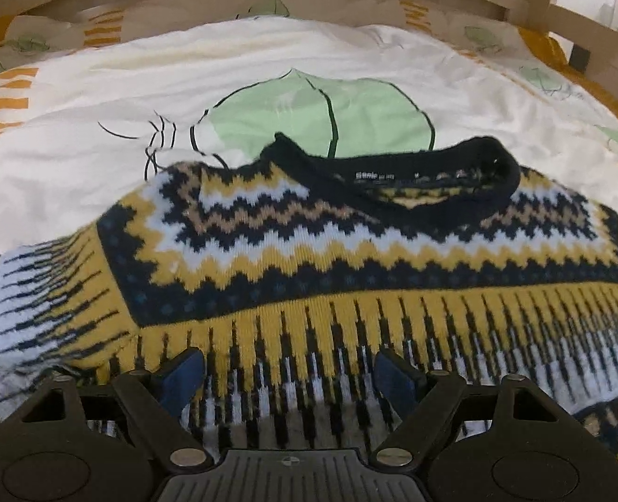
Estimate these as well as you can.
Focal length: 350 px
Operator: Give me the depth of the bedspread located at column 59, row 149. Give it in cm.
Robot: Around 27.5 cm.
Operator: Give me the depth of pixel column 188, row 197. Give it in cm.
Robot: Around 20.4 cm.
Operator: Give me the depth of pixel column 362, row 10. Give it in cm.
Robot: Around 74.5 cm.
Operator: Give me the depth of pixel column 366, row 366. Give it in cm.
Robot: Around 14.0 cm.
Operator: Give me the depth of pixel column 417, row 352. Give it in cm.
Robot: Around 14.7 cm.
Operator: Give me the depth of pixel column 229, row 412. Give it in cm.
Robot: Around 12.1 cm.
